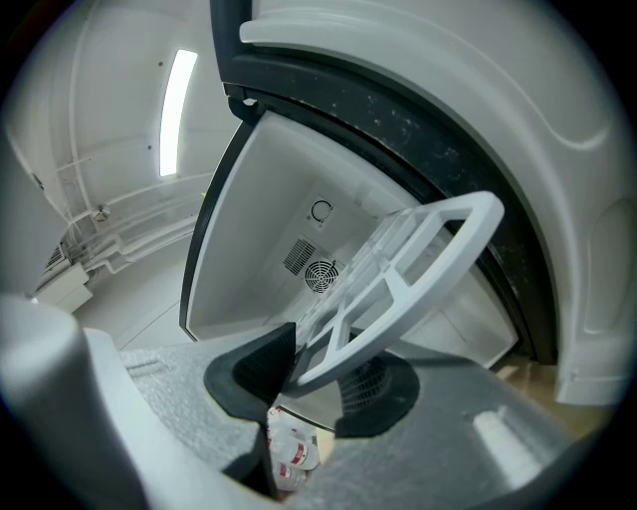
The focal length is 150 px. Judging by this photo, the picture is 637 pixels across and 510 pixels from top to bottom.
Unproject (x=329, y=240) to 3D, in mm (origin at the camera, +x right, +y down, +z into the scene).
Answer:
(30, -27, 326)

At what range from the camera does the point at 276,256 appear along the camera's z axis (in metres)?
0.363

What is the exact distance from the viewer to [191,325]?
227 millimetres

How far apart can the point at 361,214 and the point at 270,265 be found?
0.255m

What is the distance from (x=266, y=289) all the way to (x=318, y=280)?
0.155 meters

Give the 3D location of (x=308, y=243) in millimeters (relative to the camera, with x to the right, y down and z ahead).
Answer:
(-19, -21, 338)

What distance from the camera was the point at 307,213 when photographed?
0.307m

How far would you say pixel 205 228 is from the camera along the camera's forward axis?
145 millimetres

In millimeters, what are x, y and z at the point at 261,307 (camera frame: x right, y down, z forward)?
(-149, 148, 378)

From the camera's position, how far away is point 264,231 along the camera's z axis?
25.5 cm

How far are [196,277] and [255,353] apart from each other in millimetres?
170

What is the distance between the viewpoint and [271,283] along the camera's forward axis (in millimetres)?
400

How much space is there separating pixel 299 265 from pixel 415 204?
11.34 inches

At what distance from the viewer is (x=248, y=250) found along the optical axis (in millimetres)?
252

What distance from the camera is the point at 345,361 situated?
53 millimetres

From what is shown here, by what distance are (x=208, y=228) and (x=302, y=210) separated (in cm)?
19.8

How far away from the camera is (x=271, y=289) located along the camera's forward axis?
0.404 meters

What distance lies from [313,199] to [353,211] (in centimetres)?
8.8
